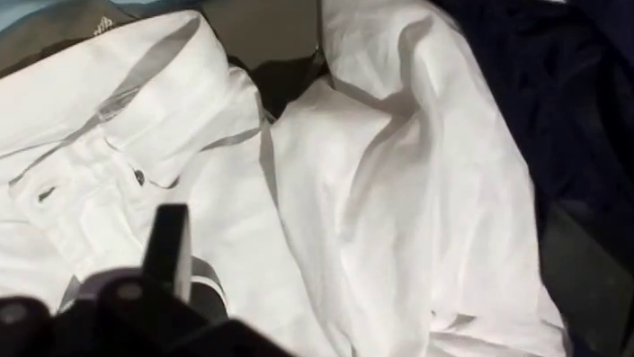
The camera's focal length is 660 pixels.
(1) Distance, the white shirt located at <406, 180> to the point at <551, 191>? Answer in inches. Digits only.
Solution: 3.3
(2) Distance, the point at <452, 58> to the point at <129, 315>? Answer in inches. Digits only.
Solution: 11.0
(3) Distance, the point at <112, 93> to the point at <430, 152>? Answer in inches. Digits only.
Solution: 7.7
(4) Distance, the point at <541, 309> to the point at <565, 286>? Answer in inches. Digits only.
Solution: 10.4
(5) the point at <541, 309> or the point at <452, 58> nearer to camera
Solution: point at <452, 58>
